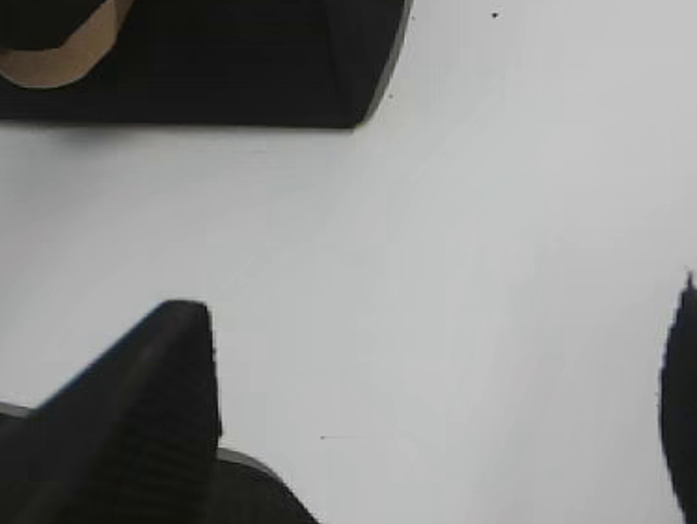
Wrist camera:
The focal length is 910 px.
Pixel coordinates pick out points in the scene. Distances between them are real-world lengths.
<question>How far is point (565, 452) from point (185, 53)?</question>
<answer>~0.243 metres</answer>
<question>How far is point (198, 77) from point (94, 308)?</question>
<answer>~0.115 metres</answer>
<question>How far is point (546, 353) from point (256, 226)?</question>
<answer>~0.146 metres</answer>
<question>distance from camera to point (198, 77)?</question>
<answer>~0.435 metres</answer>
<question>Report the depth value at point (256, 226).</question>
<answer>~0.427 metres</answer>
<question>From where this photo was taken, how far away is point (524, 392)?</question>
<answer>~0.361 metres</answer>
